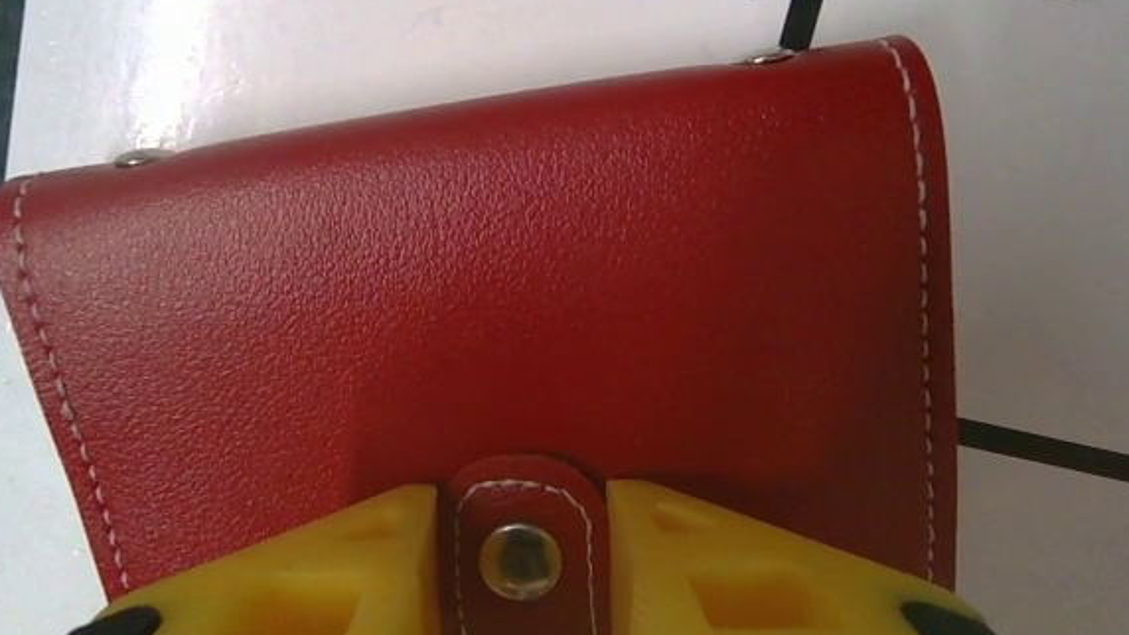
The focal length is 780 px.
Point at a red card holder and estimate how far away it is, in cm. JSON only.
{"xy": [672, 277], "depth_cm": 8.7}
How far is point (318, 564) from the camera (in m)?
0.071
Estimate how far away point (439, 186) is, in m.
0.086
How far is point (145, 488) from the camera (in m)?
0.094
